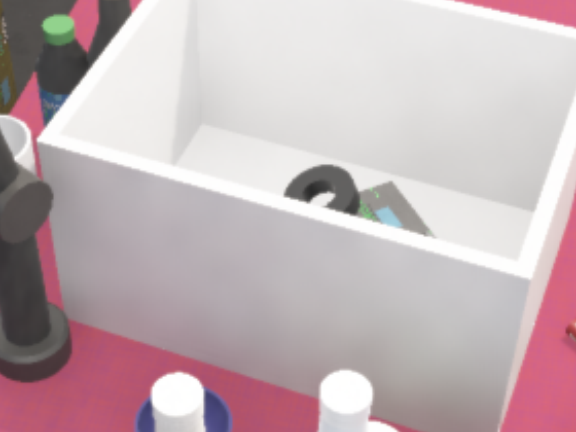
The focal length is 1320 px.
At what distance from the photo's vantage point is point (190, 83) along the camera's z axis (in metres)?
1.319

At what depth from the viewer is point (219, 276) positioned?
1.081 m

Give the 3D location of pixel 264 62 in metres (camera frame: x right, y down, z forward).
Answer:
(-0.023, -0.151, 1.298)

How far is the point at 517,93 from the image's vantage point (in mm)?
1212

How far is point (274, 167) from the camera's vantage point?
4.407 feet

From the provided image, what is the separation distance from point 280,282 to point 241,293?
4.3 centimetres

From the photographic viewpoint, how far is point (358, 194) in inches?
47.17

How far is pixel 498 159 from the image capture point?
127.4 centimetres

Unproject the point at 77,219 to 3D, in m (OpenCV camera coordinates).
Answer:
(-0.176, 0.003, 1.097)

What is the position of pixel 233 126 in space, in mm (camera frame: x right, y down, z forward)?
(-57, -93, 1374)

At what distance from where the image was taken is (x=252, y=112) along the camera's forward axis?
1.350m

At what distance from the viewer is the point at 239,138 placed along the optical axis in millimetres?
1373

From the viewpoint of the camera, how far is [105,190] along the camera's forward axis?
1.058 metres
